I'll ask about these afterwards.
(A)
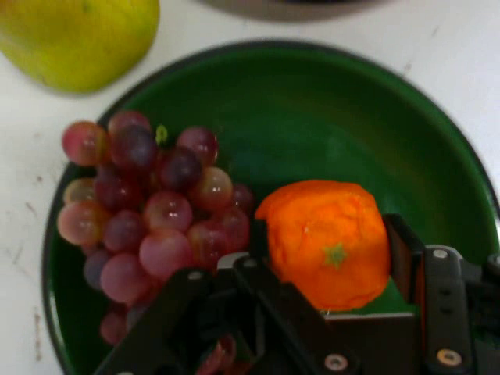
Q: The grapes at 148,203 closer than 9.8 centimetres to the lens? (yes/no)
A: No
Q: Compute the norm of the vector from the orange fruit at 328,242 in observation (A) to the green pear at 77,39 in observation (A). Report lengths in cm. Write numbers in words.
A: Fourteen centimetres
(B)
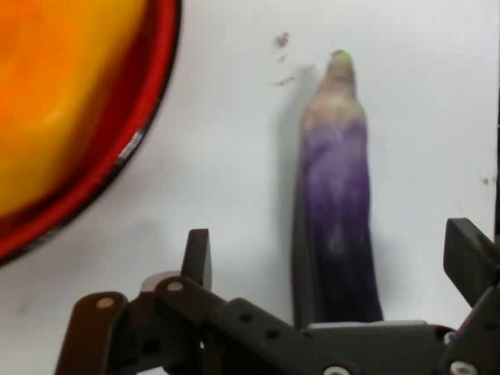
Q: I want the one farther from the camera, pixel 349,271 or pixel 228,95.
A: Pixel 228,95
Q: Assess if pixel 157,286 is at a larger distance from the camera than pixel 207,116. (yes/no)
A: No
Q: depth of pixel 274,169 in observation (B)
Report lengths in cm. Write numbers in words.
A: Twenty-four centimetres
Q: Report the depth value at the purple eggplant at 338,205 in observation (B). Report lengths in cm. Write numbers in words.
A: Twenty-two centimetres
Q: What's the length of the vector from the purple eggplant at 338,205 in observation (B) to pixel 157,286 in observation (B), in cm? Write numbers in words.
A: Ten centimetres
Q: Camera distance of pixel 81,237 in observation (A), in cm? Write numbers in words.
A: Twenty centimetres
